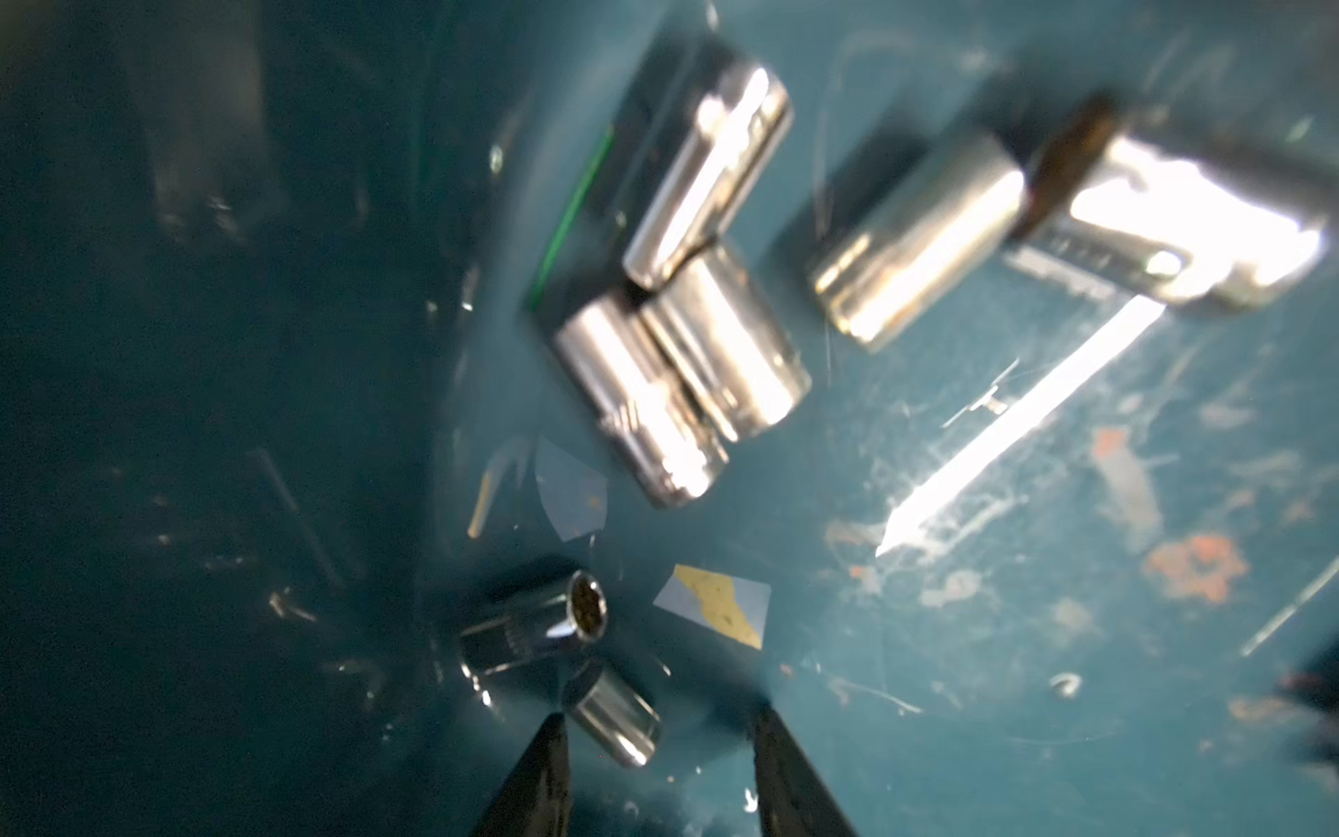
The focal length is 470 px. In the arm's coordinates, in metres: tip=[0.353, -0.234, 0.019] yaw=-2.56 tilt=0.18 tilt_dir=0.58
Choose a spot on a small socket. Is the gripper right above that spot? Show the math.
Small socket: pixel (611, 713)
Spot straight below the gripper: (664, 699)
Offset right in the picture ≈ -0.009 m
Offset up in the picture ≈ 0.005 m, after correcting for the viewing angle (in raw pixels, the point is below the landing spot)
Picture right, in the arm's axes = (cos(yaw), sin(yaw)) = (cos(-2.56), sin(-2.56)) = (-0.836, -0.549)
Picture up, in the arm's axes = (-sin(yaw), cos(yaw)) = (0.549, -0.836)
Move = offset right × picture right + offset up × picture up = -0.009 × (-0.836, -0.549) + 0.005 × (0.549, -0.836) = (0.010, 0.001) m
Goal = tip + move = (0.353, -0.234) + (0.010, 0.001) = (0.363, -0.233) m
Length of the move = √(0.010² + 0.001²) = 0.010 m
Lined up (within 0.02 m)? 0.010 < 0.02, so yes
